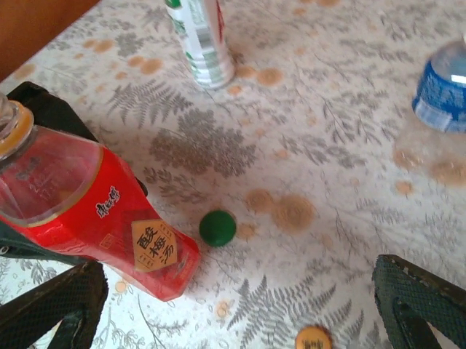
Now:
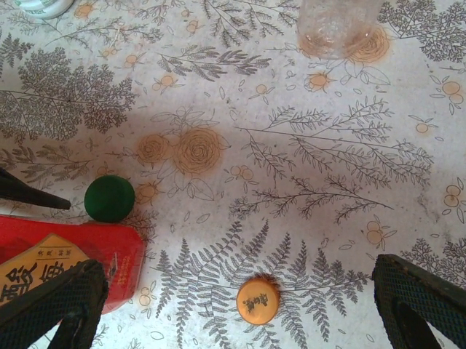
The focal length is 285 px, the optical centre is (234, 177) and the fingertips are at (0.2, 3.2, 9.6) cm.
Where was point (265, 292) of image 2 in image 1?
[322, 340]
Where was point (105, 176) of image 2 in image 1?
[218, 209]
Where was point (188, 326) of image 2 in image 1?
[250, 347]
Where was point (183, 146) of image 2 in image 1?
[282, 206]
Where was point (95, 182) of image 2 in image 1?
[211, 212]
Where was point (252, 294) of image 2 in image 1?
[311, 337]
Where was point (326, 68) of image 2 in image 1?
[412, 180]
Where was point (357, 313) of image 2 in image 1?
out of view
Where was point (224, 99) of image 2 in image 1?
[323, 180]
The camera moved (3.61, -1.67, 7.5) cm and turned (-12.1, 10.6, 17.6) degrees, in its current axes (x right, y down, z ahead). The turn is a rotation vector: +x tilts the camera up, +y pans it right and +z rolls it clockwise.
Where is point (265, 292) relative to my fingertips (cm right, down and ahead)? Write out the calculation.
Same point in image 1: (322, 340)
Lens distortion: small
Corrected for the turn = (322, 340) rotated by (12.1, -10.6, -17.6) degrees = (293, 241)
Shift in y = 241 - 292 = -51 px
Pixels from centre = 241 - 177 = 64 px
Depth = (focal length * move down - pixels from centre * move ahead) / shift = (285 * (-1.67) - 64 * 7.5) / (-51) = (-475.95 - 480) / (-51) = -955.95 / (-51) = 18.7 cm
Right of the camera = (x - centre x) * depth / focal length = (265 - 234) * 18.7 / 285 = 2.0 cm
Down from the camera = (y - centre y) * depth / focal length = (292 - 177) * 18.7 / 285 = 7.5 cm
From the fingertips = (right, down, depth) - fingertips = (2.0, 7.5, 18.7) - (0.2, 3.2, 9.6) = (1.8, 4.3, 9.1) cm
Would the fingertips close on that exact spot? no
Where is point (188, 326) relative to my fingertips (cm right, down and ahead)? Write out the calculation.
Same point in image 1: (250, 347)
Lens distortion: small
Corrected for the turn = (250, 347) rotated by (12.1, -10.6, -17.6) degrees = (236, 270)
Shift in y = 270 - 326 = -56 px
Pixels from centre = 270 - 177 = 93 px
Depth = (focal length * move down - pixels from centre * move ahead) / shift = (285 * (-1.67) - 93 * 7.5) / (-56) = (-475.95 - 697.5) / (-56) = -1173.45 / (-56) = 21.0 cm
Right of the camera ≈ -3.4 cm
Down from the camera ≈ 11.2 cm
From the fingertips = (right, down, depth) - fingertips = (-3.4, 11.2, 21.0) - (0.2, 3.2, 9.6) = (-3.6, 8.0, 11.4) cm
Would the fingertips close on that exact spot? no
